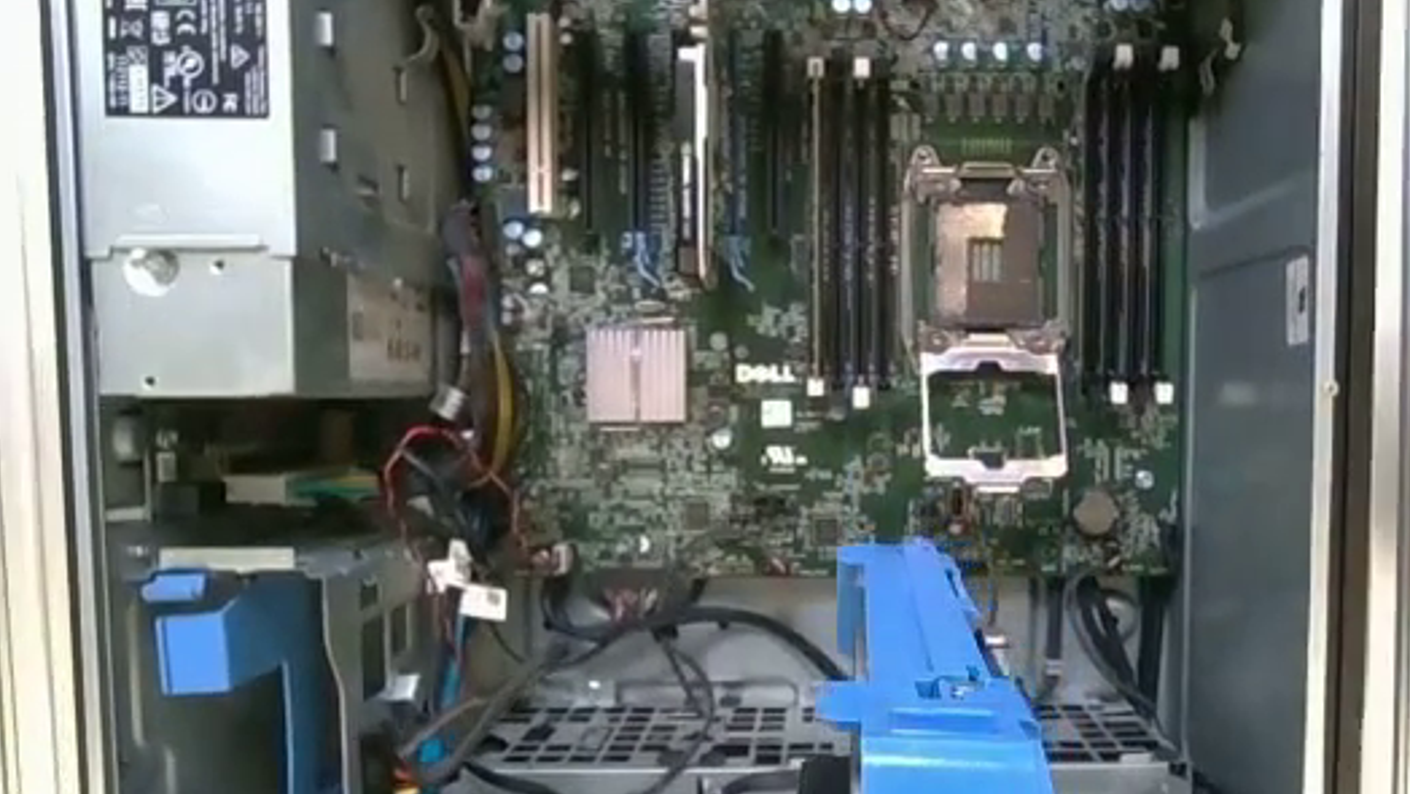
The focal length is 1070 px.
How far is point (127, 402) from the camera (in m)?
0.351
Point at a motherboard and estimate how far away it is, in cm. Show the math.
Location: (827, 197)
Edge pixels: (502, 246), (1180, 240)
Size in pixels = √((1180 - 502)² + (246 - 240)²) = 678 px
Physical size ≈ 30.9 cm
Depth = focal length · physical size / size in pixels = 1070 · 30.9 / 678 = 48.8 cm
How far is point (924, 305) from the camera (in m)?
0.489
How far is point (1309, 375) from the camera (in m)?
0.364
